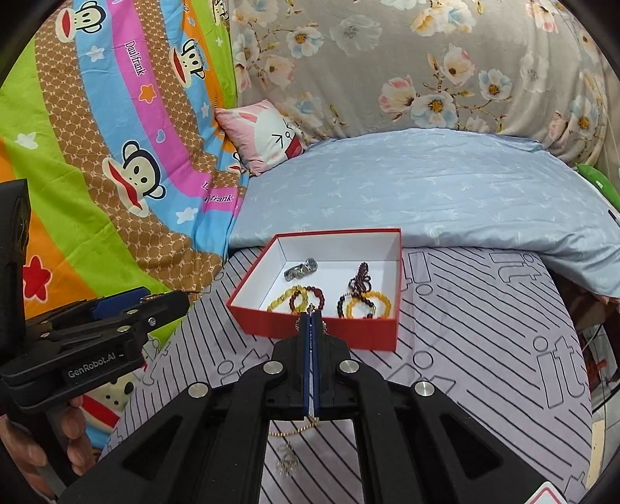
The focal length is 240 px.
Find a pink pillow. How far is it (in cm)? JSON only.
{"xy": [266, 138], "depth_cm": 90.4}
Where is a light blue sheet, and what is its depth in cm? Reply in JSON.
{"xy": [450, 188], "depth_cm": 49.5}
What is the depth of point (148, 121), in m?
0.476
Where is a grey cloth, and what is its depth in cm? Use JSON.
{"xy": [487, 329], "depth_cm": 24.4}
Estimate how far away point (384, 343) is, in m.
0.263
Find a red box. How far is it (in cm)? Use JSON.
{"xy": [339, 252], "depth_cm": 42.7}
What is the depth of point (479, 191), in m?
0.460
